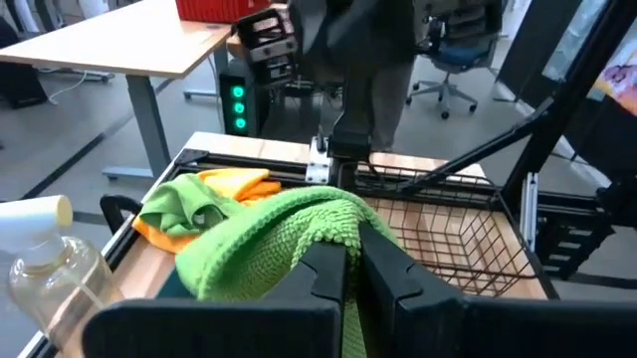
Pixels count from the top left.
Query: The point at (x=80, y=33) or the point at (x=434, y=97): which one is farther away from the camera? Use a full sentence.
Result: Checking the point at (x=80, y=33) against the point at (x=434, y=97), the farther from the camera turns out to be the point at (x=434, y=97).
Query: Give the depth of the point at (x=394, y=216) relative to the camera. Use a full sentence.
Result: In this image, the depth of the point at (x=394, y=216) is roughly 67cm.
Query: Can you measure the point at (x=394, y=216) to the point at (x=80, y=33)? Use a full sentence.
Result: The estimated distance from the point at (x=80, y=33) to the point at (x=394, y=216) is 176cm.
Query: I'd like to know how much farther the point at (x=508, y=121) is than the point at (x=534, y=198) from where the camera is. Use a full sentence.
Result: The distance from the camera to the point at (x=508, y=121) exceeds that to the point at (x=534, y=198) by 239cm.
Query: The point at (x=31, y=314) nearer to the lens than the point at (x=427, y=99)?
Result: yep
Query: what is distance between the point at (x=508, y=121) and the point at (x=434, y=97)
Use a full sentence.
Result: Taking depth into account, the point at (x=508, y=121) and the point at (x=434, y=97) are 72cm apart.
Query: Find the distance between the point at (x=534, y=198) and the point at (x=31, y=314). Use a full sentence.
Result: The 3D distance between the point at (x=534, y=198) and the point at (x=31, y=314) comes to 77cm.
